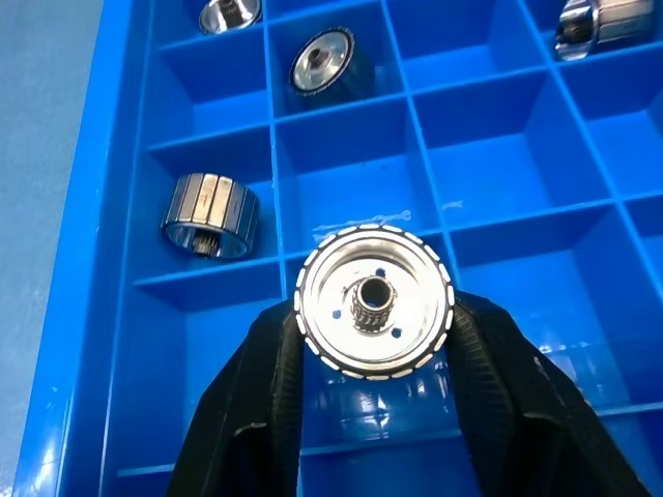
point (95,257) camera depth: 106 millimeters
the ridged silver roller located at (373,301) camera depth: 94 millimeters
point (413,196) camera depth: 151 millimeters
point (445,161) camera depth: 158 millimeters
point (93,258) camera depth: 105 millimeters
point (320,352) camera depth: 94 millimeters
